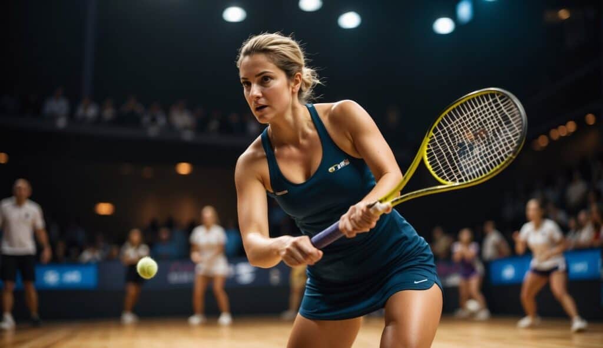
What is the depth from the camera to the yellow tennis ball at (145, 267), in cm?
331.6
